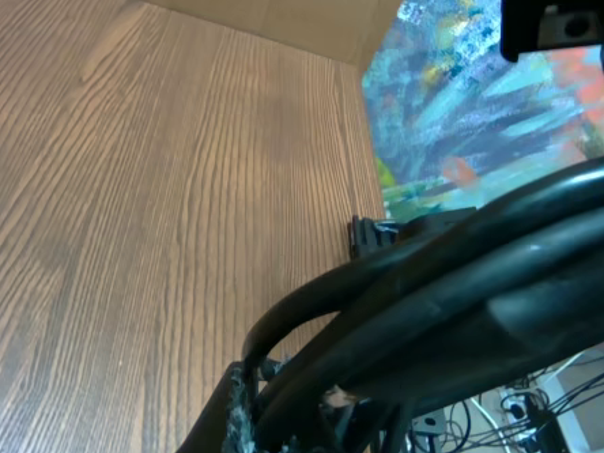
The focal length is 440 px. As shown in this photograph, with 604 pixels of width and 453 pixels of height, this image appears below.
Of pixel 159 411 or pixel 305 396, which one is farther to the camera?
pixel 159 411

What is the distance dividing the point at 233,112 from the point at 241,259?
0.252 meters

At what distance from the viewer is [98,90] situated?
557 mm

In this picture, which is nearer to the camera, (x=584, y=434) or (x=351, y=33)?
(x=351, y=33)

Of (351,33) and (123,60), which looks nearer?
(123,60)

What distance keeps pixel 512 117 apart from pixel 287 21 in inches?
19.90

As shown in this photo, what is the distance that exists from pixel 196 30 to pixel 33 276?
51.4cm

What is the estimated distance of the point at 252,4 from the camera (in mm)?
738

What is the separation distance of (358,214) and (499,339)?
20.06 inches

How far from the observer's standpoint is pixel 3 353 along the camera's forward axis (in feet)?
1.093

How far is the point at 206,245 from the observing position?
467 millimetres

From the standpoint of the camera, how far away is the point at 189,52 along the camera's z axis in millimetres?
681

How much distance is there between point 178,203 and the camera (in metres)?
0.489

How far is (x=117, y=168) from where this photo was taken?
1.603 ft

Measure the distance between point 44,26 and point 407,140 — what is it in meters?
0.716

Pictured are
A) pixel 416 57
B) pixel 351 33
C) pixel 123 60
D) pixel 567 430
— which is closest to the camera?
pixel 123 60

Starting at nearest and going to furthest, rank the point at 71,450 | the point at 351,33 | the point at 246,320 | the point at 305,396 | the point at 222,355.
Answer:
the point at 305,396 → the point at 71,450 → the point at 222,355 → the point at 246,320 → the point at 351,33

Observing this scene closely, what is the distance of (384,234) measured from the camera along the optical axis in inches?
21.24

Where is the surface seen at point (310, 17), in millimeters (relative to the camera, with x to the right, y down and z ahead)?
(14, -358, 759)

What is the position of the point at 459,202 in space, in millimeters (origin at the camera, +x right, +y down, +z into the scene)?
(391, -61, 1137)

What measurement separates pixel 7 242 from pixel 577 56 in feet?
3.117

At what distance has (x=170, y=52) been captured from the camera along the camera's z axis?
66.4cm

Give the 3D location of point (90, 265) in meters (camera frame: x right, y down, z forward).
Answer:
(-0.201, 0.037, 0.405)
